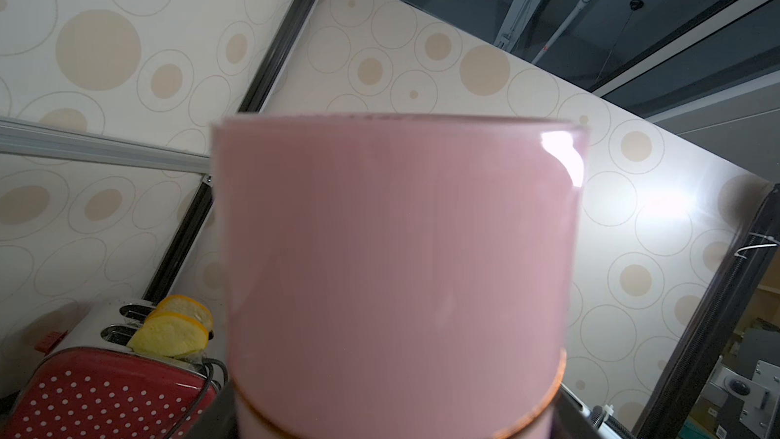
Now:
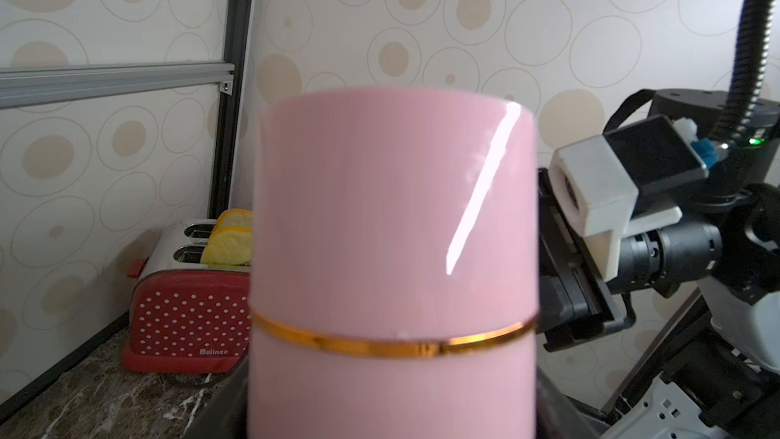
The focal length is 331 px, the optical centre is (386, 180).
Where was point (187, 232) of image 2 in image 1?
[122, 310]
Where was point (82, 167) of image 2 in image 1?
[47, 222]
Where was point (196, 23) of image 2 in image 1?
[204, 123]
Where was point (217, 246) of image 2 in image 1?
[152, 330]
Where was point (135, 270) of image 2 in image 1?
[47, 343]
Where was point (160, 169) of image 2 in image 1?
[117, 240]
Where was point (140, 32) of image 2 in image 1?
[156, 120]
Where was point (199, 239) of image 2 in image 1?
[133, 320]
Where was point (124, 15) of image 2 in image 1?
[149, 105]
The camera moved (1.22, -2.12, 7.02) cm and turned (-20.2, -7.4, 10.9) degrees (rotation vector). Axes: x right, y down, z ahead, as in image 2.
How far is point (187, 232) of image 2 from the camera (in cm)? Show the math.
In image 1: (122, 310)
Lens distortion: small, but non-square pixels can throw off triangulation
Depth by eye ≈ 57.9 cm
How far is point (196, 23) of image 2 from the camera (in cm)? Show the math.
In image 1: (204, 123)
Lens distortion: small, but non-square pixels can throw off triangulation
Depth by eye ≈ 58.3 cm
